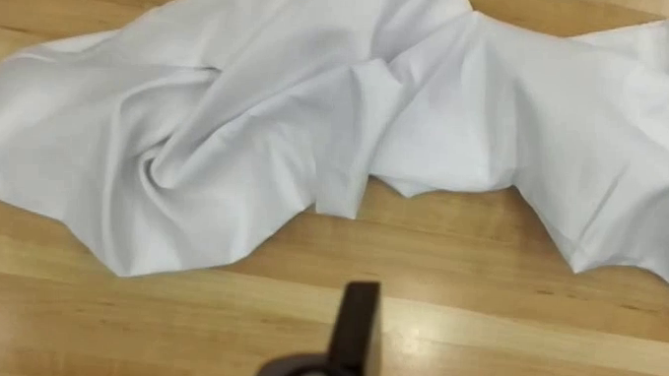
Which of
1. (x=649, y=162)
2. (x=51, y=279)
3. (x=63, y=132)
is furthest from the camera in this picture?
(x=51, y=279)

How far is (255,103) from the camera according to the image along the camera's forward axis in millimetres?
431

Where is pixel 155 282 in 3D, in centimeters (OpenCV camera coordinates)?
(-11.5, 6.3, 49.4)

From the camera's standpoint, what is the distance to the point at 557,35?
426 millimetres

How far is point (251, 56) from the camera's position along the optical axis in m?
0.416

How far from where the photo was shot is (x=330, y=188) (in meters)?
0.432

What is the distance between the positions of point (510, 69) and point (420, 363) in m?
0.208

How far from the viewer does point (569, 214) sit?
0.385 meters

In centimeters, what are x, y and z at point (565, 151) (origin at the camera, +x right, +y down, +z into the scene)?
(12.6, -2.1, 38.5)

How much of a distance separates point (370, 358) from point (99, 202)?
14.18 inches

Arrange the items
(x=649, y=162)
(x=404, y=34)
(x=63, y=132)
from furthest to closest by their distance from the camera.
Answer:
(x=63, y=132)
(x=404, y=34)
(x=649, y=162)

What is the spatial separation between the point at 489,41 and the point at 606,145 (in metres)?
0.090

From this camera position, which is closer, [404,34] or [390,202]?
[404,34]

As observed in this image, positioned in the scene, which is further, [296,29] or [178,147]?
[178,147]

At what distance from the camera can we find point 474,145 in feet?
1.374

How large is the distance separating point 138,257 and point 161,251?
0.014 m

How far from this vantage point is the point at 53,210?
0.477 meters

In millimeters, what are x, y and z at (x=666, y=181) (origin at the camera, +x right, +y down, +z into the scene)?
(178, -4, 368)

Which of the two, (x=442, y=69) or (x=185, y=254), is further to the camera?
(x=185, y=254)

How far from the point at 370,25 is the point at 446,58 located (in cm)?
4.8

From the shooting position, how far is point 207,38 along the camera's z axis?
1.417ft

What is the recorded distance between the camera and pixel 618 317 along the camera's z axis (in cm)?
45.7

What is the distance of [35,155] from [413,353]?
0.263 m
